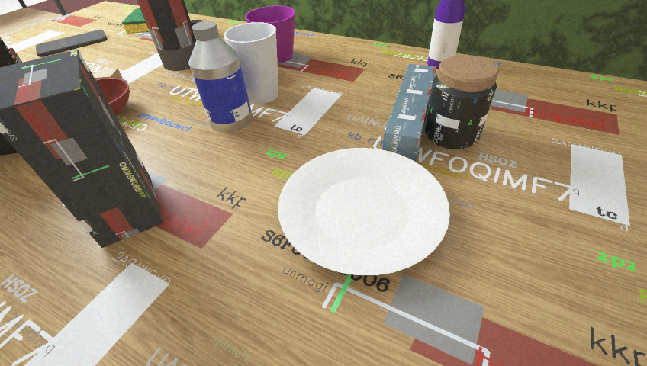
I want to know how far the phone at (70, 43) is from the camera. approx. 77.1 centimeters
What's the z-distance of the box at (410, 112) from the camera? approx. 43.9 centimeters
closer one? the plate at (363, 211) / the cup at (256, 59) the plate
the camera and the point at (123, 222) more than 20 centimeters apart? yes
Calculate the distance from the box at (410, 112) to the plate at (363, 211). approx. 15.4 centimeters
